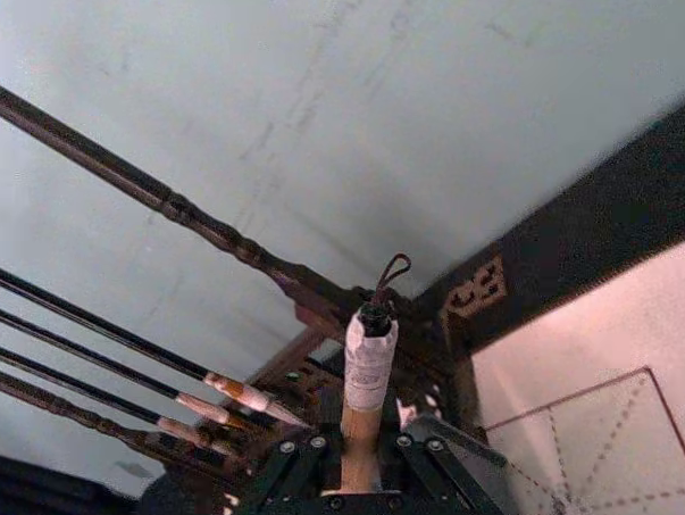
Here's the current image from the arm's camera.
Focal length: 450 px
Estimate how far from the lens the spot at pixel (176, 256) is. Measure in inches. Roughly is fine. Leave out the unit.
16
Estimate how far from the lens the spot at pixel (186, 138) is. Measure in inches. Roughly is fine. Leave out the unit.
12
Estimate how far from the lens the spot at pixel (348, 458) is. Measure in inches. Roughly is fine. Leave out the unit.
6
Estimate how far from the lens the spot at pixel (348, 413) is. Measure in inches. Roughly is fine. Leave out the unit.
6
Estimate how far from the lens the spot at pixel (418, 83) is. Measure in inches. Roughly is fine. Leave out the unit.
11
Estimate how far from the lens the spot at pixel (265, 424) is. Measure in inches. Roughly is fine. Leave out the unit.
13
